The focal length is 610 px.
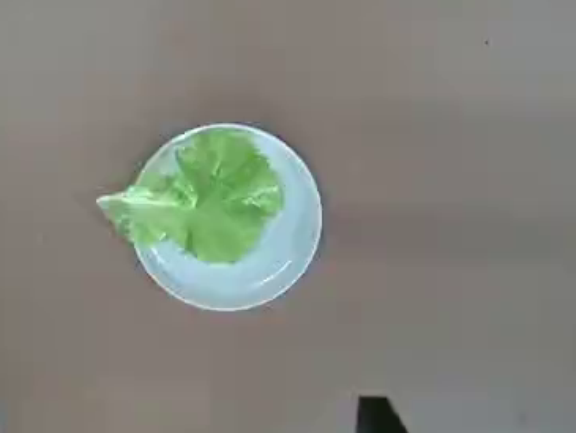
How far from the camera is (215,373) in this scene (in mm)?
648

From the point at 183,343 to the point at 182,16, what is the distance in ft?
1.079

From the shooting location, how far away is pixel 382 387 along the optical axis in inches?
26.42

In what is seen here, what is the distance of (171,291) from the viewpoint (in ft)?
1.995

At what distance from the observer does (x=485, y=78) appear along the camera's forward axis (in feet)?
1.975

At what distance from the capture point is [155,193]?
57.9 cm

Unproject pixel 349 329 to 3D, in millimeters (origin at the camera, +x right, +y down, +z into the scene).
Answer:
(62, 117, 651)

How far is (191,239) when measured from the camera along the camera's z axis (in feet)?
1.968

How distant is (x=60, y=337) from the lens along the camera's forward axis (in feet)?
2.038

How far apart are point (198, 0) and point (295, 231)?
0.782ft

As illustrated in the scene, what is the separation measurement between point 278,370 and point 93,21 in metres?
0.398

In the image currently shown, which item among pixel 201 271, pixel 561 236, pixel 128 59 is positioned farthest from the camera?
pixel 561 236

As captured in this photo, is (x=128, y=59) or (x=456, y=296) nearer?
(x=128, y=59)

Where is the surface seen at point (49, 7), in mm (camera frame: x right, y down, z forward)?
(-221, -195, 543)

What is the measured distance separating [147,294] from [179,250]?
61mm

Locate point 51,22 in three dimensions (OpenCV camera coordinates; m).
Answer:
(-0.221, -0.181, 0.546)

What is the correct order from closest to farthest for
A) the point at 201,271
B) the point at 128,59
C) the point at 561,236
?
the point at 128,59, the point at 201,271, the point at 561,236

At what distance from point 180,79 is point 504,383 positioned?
0.463 meters

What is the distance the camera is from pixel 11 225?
58.8 cm

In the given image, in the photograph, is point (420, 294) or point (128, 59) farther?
point (420, 294)

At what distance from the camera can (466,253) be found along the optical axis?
2.110 feet

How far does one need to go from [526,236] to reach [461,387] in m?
0.175

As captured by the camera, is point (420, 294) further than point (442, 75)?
Yes
